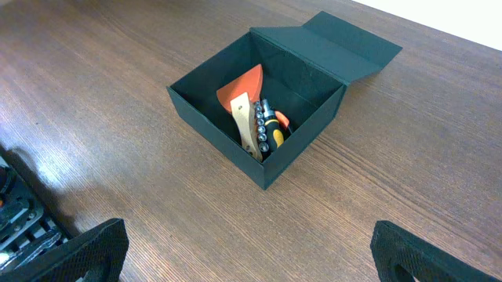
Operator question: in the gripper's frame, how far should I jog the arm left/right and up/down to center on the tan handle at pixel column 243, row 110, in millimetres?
left: 11; down: 54
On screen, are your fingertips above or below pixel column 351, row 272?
above
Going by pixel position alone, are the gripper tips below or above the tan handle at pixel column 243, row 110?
below
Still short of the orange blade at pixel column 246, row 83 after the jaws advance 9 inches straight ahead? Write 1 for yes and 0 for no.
1
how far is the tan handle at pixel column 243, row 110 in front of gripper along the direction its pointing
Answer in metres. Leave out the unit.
0.318
